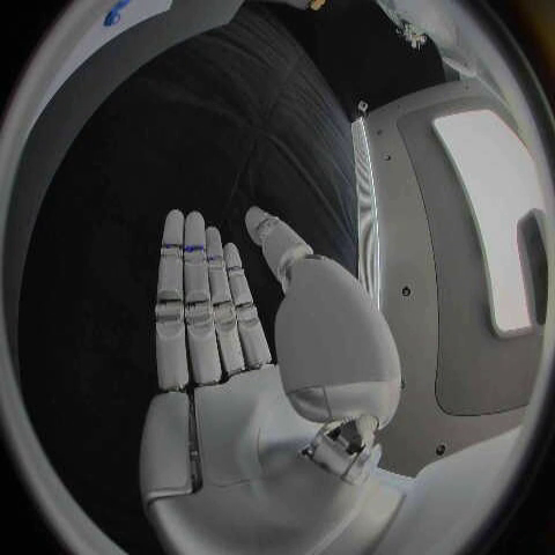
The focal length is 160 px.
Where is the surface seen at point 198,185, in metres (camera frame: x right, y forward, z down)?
(-0.277, 0.508, -0.275)

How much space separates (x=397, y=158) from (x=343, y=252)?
130.6 cm

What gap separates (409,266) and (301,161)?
1.135 metres

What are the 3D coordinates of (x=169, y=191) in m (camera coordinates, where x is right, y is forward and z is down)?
(-0.355, 0.439, -0.238)

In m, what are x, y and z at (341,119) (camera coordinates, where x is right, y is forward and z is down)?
(0.891, 1.525, -1.645)

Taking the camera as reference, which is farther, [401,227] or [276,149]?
[401,227]

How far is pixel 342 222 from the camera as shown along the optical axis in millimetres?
1159

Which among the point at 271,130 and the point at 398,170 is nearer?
the point at 271,130

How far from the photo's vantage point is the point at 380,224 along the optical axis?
4.351 ft

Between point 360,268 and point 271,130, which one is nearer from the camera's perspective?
point 271,130

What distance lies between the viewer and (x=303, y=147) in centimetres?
92.5

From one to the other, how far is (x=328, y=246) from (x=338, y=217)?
26.6 centimetres

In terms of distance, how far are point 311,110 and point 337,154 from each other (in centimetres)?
40.7

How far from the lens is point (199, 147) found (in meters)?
0.503

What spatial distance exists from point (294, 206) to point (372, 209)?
1112mm

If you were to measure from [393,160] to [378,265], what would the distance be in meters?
1.086

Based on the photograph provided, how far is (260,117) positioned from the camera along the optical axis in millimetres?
707

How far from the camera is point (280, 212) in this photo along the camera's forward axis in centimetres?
75.9

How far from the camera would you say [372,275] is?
4.070 feet

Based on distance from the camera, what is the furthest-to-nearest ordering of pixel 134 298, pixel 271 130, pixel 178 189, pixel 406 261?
pixel 406 261 → pixel 271 130 → pixel 178 189 → pixel 134 298

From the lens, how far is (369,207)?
138.9 cm

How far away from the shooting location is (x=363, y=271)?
1234mm

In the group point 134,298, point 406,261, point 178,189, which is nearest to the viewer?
point 134,298
